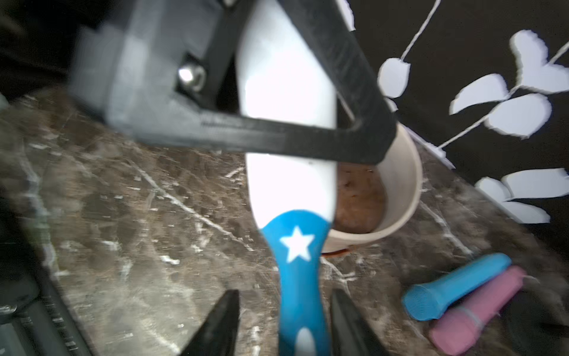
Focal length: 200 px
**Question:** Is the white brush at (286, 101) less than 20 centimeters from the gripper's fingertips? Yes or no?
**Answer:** yes

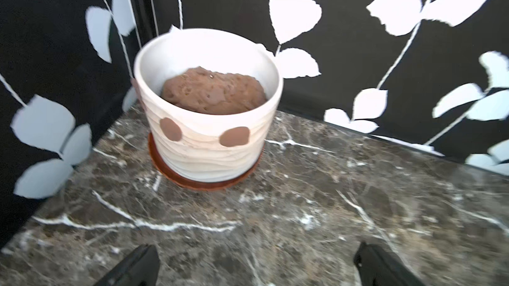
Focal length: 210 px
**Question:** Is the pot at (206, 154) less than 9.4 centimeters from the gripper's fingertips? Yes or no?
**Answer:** no

